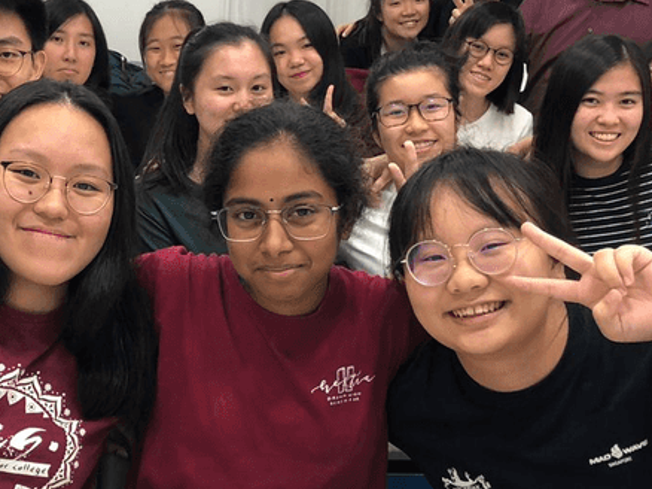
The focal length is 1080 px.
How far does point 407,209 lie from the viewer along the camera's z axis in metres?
1.61

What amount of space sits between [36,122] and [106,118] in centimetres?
11

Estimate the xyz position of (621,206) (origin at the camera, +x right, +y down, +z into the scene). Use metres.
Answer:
(0.71, -0.09, 2.74)

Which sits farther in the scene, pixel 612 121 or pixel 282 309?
pixel 612 121

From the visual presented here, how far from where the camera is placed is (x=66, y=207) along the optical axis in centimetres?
154

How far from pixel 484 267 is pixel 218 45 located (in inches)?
51.9

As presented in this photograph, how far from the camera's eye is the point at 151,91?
4250mm

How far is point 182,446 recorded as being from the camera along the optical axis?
5.40ft

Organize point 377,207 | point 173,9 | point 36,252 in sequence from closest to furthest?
point 36,252 → point 377,207 → point 173,9

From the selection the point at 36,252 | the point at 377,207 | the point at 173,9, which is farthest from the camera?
the point at 173,9

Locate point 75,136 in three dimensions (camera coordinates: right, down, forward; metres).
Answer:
(-0.37, -0.16, 1.56)

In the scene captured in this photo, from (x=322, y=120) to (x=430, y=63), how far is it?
39.8 inches

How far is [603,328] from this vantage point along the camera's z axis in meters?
1.45

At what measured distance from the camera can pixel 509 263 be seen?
1510mm

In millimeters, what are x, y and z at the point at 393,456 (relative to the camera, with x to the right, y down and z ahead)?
(123, 395, 2034)

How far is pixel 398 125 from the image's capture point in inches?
106

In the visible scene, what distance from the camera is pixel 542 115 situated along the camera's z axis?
9.22 feet

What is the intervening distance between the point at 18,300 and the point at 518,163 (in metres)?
0.77

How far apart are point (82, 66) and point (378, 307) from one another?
2.42 metres

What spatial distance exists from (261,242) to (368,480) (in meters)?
0.42

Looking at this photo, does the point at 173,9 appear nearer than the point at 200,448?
No

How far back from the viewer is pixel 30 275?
153 cm

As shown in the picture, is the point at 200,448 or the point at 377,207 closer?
the point at 200,448
